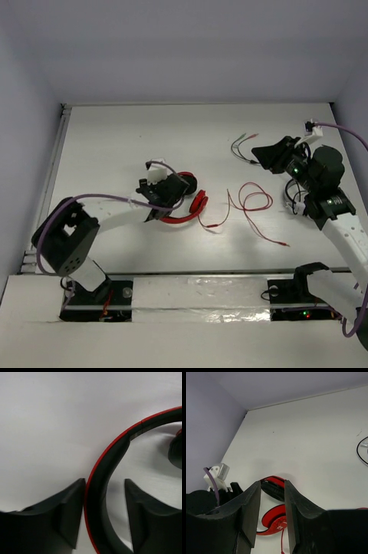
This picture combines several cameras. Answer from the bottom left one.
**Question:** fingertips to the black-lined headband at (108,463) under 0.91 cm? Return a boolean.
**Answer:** False

